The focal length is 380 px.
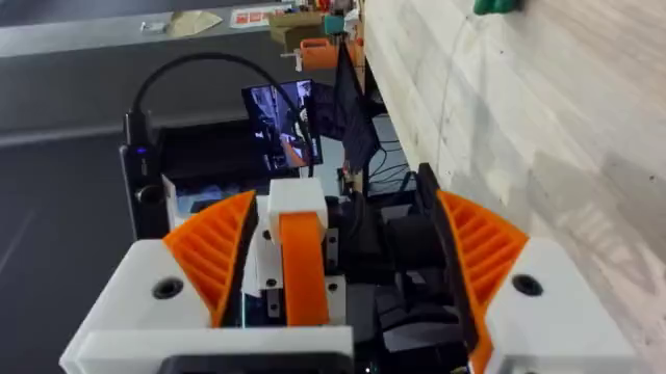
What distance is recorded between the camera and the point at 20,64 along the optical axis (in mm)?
2921

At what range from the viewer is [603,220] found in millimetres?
206

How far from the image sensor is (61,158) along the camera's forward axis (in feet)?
9.85

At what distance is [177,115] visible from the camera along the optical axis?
350.0cm

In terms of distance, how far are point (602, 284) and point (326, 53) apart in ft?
4.90

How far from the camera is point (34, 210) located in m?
2.62

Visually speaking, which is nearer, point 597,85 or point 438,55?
point 597,85

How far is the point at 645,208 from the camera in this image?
0.584 ft

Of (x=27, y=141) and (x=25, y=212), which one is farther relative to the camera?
(x=27, y=141)

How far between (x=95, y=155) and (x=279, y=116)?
197.5 cm

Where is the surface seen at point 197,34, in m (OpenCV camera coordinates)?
(-1.111, -1.167, 3.016)

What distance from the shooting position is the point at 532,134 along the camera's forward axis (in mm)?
260

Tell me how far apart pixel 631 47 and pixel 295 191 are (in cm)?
19.0

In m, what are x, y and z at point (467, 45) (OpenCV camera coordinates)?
(0.117, -0.123, 0.341)

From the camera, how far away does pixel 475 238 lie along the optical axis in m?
0.14

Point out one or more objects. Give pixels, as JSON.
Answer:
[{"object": "dark-green vegetable", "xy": [494, 5]}]

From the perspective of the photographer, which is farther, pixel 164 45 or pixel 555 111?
pixel 164 45

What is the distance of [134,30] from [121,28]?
13.6 cm
